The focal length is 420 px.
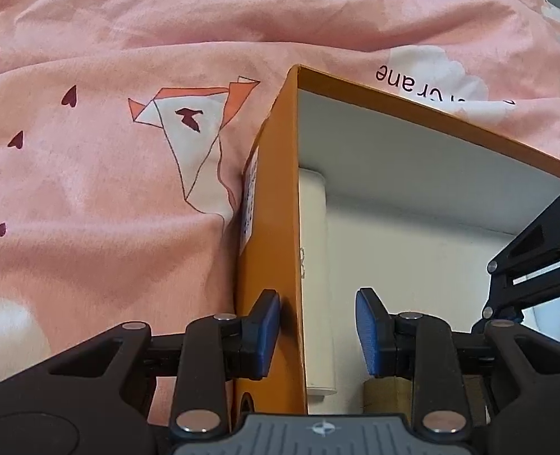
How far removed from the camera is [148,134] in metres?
0.209

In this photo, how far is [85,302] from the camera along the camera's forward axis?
0.512 feet

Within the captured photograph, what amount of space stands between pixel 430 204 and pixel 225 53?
0.609 ft

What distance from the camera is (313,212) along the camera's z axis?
0.253 m

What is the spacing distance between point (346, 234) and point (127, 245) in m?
0.155

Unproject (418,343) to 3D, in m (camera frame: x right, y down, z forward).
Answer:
(0.030, 0.026, 0.086)

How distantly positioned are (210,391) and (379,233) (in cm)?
23.5

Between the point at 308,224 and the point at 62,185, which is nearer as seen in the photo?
the point at 62,185

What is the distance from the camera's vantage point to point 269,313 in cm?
12.0

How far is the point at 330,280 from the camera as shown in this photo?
26.0 centimetres

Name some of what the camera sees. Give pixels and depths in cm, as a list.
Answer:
- pink bedspread (96, 77): 20.7 cm
- orange box (267, 229): 17.8 cm

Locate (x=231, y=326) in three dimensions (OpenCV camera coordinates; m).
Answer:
(-0.013, 0.025, 0.104)

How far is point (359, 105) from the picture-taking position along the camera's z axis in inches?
8.57

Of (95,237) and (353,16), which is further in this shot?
(353,16)

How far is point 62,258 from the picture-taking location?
0.496 feet

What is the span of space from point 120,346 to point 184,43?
223 mm

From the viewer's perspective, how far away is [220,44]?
0.838ft

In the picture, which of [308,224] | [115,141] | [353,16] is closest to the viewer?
[115,141]
